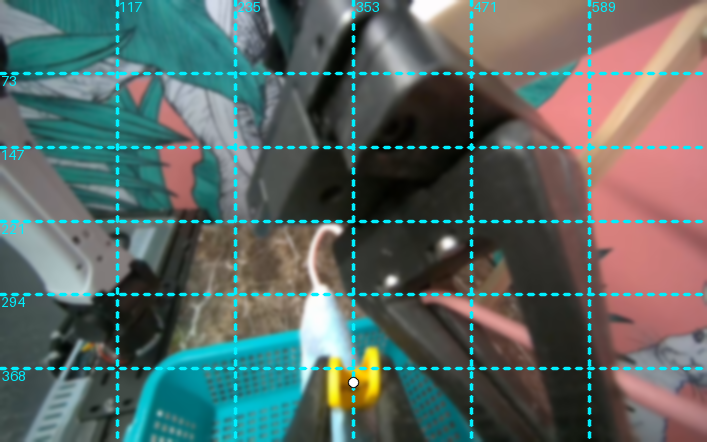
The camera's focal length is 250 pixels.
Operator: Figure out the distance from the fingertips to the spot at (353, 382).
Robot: approx. 12 millimeters
